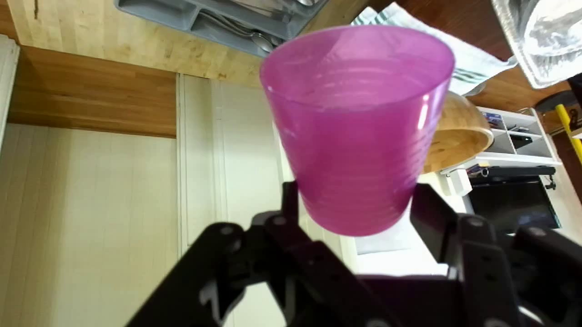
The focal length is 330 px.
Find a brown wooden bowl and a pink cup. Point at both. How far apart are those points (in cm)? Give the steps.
Brown wooden bowl: pixel (459, 121), depth: about 53.0 cm
Pink cup: pixel (370, 137), depth: about 11.2 cm
Difference across the image: about 24.6 cm
Depth difference = 53.0 - 11.2 = 41.8 cm
Distance = sqrt(difference across the image^2 + depth difference^2) = sqrt(24.6^2 + 41.8^2) = 48.5 cm
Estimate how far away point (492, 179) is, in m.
2.98
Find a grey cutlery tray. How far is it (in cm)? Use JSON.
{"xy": [184, 19], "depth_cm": 58.8}
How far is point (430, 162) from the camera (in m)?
0.68
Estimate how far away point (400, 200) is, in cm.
14.9
